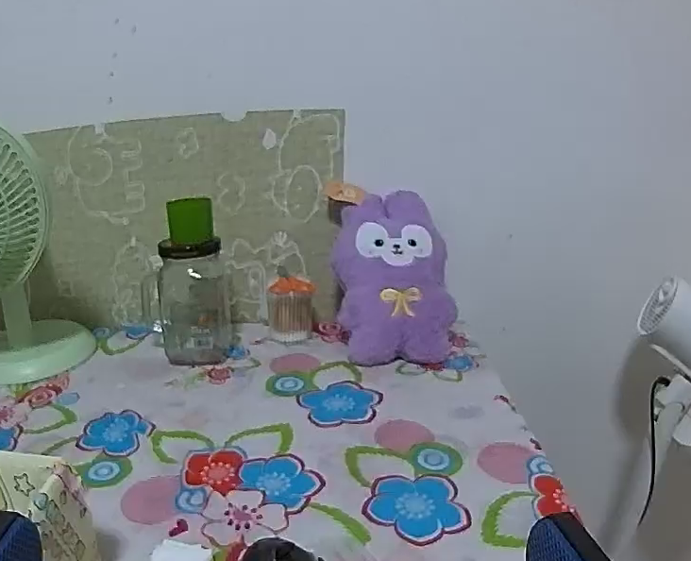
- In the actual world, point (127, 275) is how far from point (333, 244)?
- Close to 0.292m.
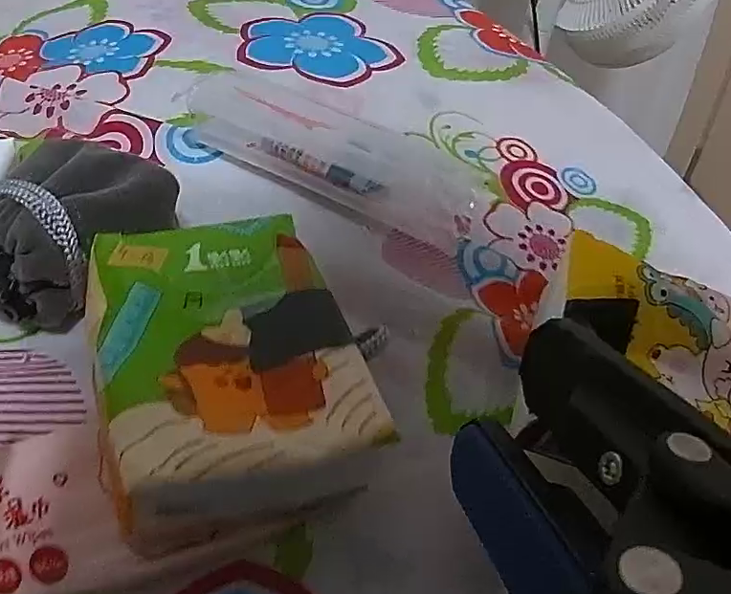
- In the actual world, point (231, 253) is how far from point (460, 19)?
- Close to 0.256m.
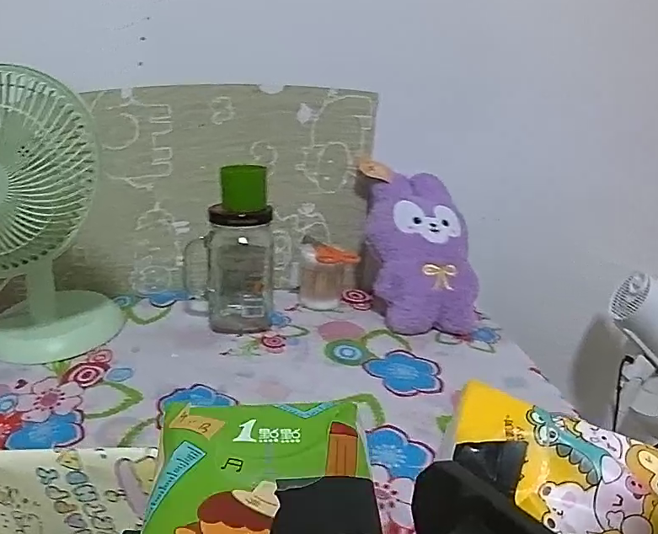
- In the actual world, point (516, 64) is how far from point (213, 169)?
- Close to 0.468m.
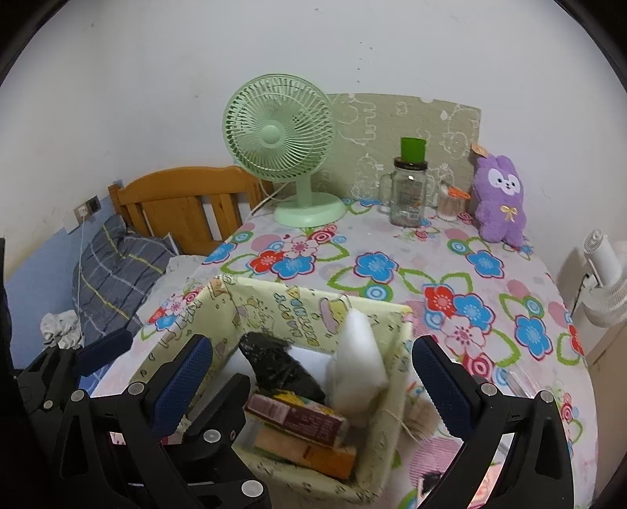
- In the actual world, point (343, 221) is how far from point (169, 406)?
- Close to 0.504m.
